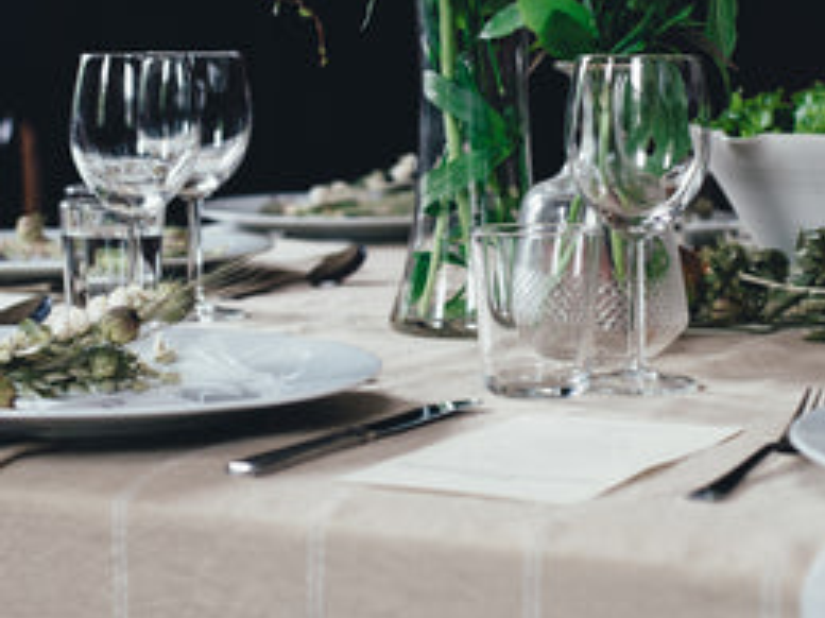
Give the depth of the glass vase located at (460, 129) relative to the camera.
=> 1746 mm
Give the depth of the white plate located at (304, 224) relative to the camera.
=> 2310 mm
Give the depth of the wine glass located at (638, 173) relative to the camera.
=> 1560 mm
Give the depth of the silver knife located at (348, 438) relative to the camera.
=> 1418 mm
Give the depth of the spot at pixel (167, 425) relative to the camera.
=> 1425 mm
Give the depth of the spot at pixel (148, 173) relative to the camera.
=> 1758 mm
